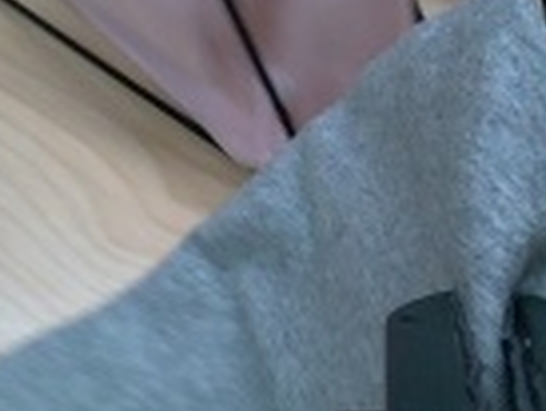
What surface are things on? They are on a light wooden surface with visible grain.
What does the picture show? A blurry close-up of heathered grey fabric by a dark gripper finger, with a pinkish item with black lines behind it on pale wood.
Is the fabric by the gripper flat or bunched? Bunched into a fold
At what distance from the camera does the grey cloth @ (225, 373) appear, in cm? 24.5 centimetres
